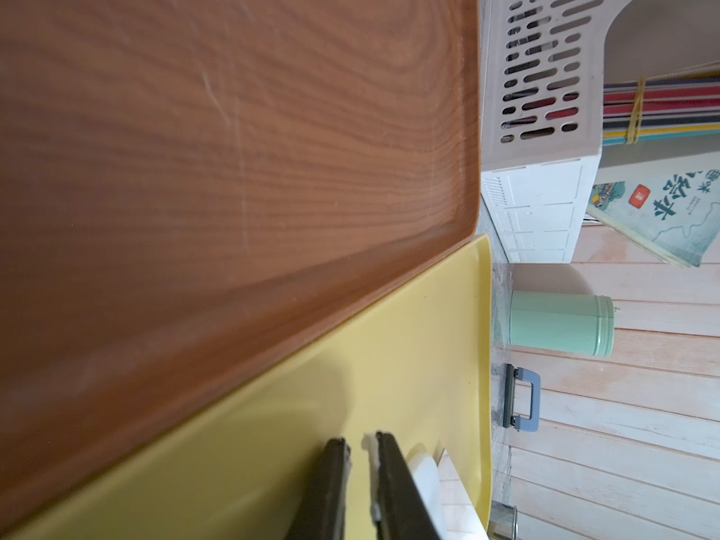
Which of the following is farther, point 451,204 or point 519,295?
point 519,295

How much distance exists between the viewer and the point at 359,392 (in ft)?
0.34

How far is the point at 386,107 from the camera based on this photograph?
119mm

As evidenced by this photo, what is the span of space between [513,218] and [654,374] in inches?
19.63

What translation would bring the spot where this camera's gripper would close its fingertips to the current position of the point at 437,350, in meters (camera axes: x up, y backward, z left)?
(0.010, -0.072, -0.043)

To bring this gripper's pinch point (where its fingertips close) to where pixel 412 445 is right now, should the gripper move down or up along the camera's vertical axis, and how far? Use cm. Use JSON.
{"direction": "down", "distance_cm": 2.6}

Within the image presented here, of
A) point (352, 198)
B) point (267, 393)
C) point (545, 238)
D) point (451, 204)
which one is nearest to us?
point (267, 393)

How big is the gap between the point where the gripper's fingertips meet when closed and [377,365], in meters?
0.03

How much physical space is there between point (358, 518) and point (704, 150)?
32.5cm

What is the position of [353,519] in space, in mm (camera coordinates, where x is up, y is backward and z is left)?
(-80, -102, 2)

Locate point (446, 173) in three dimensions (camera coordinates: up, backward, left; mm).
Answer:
(56, -188, -53)

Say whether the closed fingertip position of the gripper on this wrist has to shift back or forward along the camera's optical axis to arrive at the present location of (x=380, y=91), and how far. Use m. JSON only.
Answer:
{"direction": "forward", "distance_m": 0.020}

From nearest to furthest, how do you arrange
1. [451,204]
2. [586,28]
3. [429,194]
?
1. [429,194]
2. [451,204]
3. [586,28]

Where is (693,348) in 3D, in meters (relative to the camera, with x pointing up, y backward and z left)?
(-0.131, -0.534, -0.595)

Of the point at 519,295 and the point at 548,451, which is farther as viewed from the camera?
the point at 548,451

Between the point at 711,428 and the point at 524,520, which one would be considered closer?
the point at 711,428

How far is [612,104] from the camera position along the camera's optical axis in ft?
0.73

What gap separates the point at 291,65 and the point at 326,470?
0.10 m

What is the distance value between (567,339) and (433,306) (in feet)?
1.70

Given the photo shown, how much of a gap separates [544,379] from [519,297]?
0.21m

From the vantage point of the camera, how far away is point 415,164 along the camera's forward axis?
0.14 meters

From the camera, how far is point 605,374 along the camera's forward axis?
60.1 centimetres

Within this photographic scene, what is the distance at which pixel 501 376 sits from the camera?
50.0 centimetres

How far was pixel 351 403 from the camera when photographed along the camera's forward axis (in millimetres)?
98

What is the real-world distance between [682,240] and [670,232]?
0.01 metres

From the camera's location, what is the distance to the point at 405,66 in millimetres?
133

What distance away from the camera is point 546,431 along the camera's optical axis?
2.178 ft
